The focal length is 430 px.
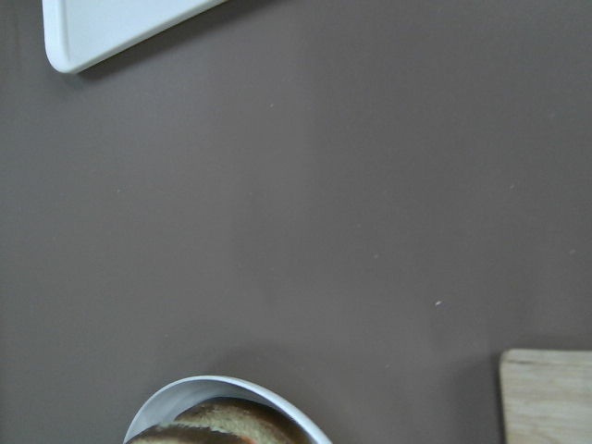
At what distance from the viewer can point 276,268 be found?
27.0cm

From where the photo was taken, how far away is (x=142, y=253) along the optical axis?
0.331m

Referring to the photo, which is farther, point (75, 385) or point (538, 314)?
point (75, 385)

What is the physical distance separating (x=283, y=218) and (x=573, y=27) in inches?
6.90

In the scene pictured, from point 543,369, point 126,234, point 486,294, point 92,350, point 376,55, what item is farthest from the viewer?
point 92,350

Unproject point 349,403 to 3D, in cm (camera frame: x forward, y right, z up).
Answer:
(24.7, 3.0, -10.6)

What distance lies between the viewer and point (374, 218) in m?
0.238

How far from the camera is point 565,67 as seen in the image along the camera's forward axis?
0.192 metres

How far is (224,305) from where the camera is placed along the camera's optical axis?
0.291m

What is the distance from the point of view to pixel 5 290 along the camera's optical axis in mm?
432

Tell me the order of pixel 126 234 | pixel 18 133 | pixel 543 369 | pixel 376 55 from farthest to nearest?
pixel 18 133 > pixel 126 234 > pixel 376 55 > pixel 543 369

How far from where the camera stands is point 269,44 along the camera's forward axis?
0.888 feet

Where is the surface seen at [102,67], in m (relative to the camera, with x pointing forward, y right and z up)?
(0.353, -0.161, 0.127)

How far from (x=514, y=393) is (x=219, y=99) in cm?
24.1

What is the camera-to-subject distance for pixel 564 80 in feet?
0.632

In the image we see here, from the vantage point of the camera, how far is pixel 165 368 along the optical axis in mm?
320

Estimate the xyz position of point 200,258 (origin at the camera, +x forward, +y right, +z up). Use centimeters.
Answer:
(30.2, -6.8, -2.7)

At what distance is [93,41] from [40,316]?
25.5 cm

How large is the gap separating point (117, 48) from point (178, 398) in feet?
0.866

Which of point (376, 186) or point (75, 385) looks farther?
point (75, 385)

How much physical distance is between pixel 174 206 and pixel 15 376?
0.905 ft

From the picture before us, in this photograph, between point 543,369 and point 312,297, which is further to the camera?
point 312,297

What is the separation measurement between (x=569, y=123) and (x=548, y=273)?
68mm
